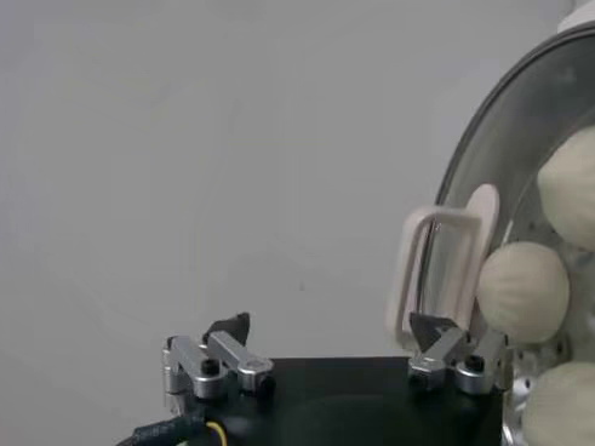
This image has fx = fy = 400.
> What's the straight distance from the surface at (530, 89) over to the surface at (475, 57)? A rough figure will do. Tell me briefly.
Best guess: 14 inches.
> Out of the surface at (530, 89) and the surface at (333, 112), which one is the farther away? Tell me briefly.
The surface at (333, 112), it's more distant.
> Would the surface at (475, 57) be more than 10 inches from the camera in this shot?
yes
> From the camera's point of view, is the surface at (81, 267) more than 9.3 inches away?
yes
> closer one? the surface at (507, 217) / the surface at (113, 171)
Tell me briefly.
Closer: the surface at (507, 217)
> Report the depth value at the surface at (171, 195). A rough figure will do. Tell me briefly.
Somewhere near 22 inches.
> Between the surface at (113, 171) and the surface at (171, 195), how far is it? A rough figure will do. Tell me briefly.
Around 4 inches, point to point.
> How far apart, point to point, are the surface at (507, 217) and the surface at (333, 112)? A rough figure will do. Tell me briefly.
My estimate is 12 inches.
